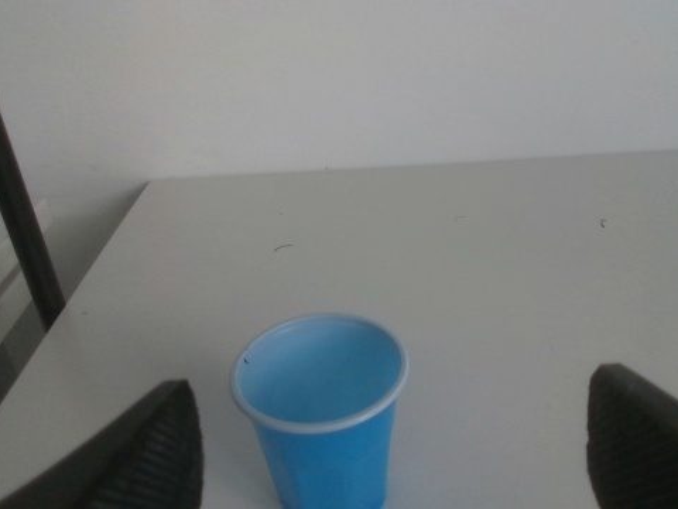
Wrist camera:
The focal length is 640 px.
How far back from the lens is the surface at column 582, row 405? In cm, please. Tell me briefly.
It's 33.3 cm away.
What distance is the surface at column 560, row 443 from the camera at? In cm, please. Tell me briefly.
Its depth is about 31.0 cm.
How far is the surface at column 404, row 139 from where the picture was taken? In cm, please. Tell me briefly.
The surface at column 404, row 139 sits about 64.0 cm away.
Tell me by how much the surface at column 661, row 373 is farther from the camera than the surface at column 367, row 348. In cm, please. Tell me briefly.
That's about 6.4 cm.
